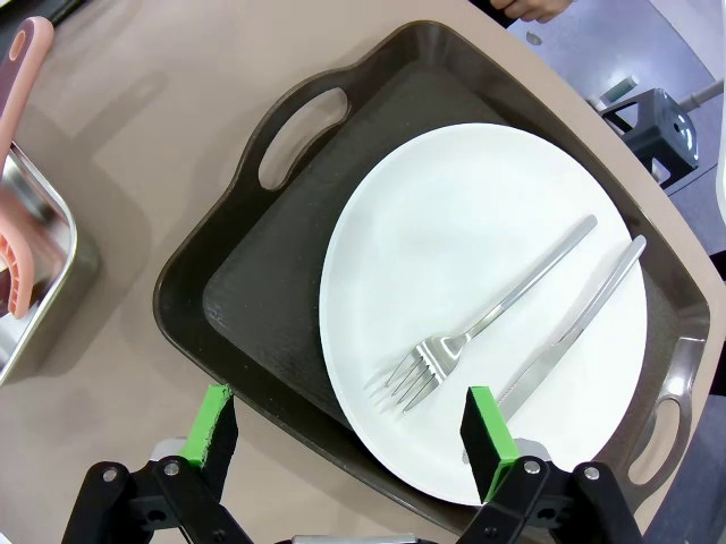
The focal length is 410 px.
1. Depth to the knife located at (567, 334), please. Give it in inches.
10 inches
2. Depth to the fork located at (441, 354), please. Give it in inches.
10 inches
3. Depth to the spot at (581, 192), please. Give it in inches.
11 inches
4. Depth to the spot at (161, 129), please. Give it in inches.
9 inches
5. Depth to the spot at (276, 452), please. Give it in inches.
9 inches
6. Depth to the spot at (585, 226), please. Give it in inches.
11 inches
